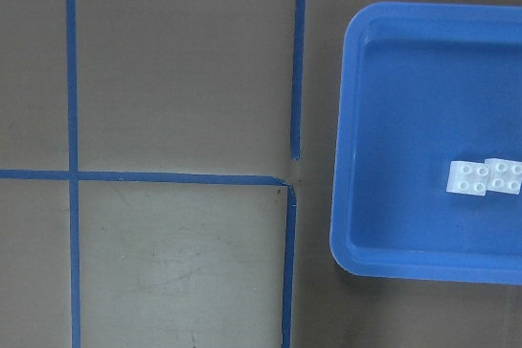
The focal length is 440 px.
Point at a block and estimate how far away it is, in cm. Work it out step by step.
Position in the image: (505, 173)
Opposite edges: (500, 192), (505, 160)
Size in pixels = sqrt((505 - 500)**2 + (192 - 160)**2) = 32 px
Physical size ~ 3.2 cm
Distance = focal length * physical size / size in pixels = 440 * 3.2 / 32 = 44.0 cm
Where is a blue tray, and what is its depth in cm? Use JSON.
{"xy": [447, 81], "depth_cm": 45.5}
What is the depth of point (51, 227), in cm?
50.2
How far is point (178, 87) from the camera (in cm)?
47.4
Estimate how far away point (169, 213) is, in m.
0.491
